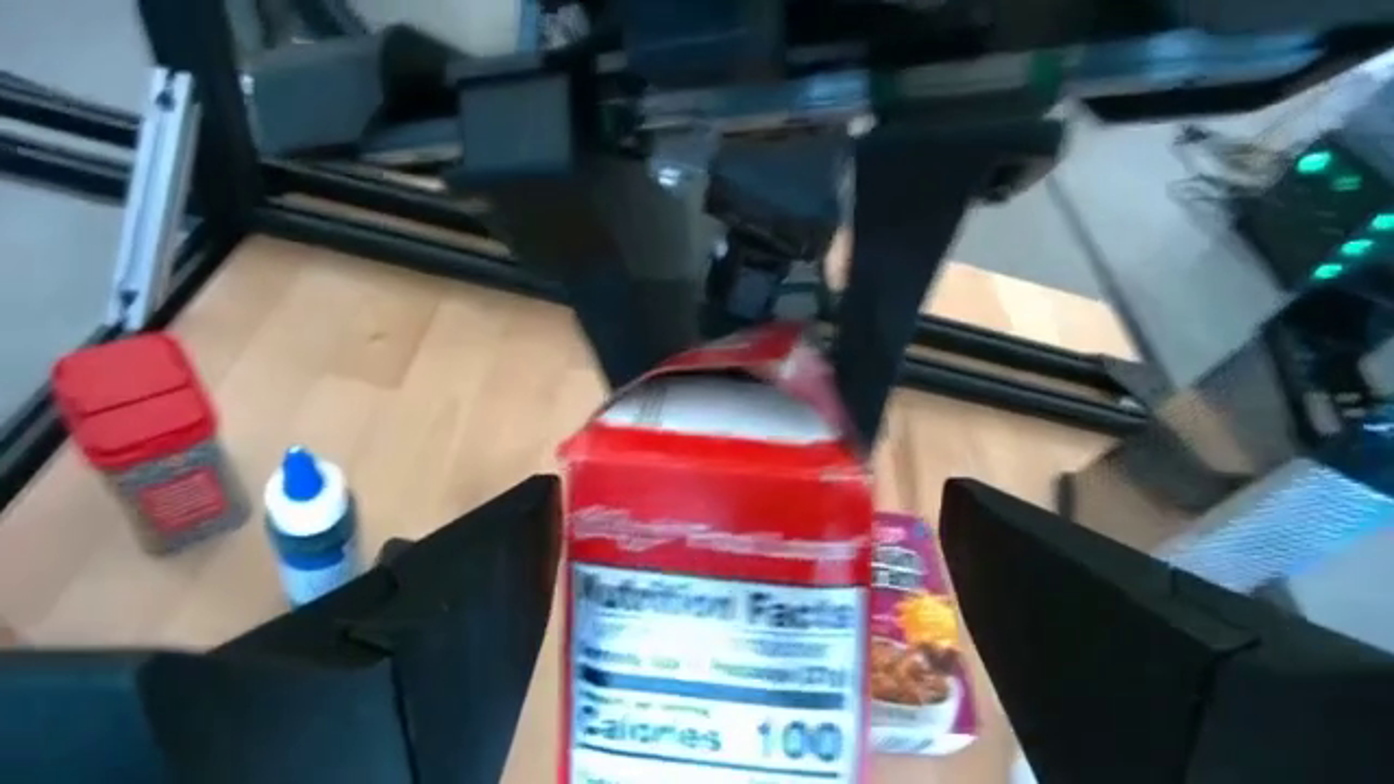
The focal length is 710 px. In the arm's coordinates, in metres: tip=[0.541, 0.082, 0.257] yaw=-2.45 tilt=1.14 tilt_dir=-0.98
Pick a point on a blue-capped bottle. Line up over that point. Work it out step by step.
Blue-capped bottle: at (312, 521)
Spot straight below the gripper: (762, 508)
Offset right in the picture: about -0.125 m
Offset up in the picture: about 0.092 m
Picture right, in the arm's axes = (cos(yaw), sin(yaw)) = (cos(-2.45), sin(-2.45)) = (-0.770, -0.638)
Picture up, in the arm's axes = (-sin(yaw), cos(yaw)) = (0.638, -0.770)
Move = offset right * picture right + offset up * picture up = -0.125 * (-0.770, -0.638) + 0.092 * (0.638, -0.770) = (0.155, 0.009) m
New position = tip + move = (0.541, 0.082) + (0.155, 0.009) = (0.696, 0.091) m
Length of the move = sqrt(0.155^2 + 0.009^2) = 0.155 m
Lined up before moving (within 0.02 m)? 0.155 >= 0.02, so no
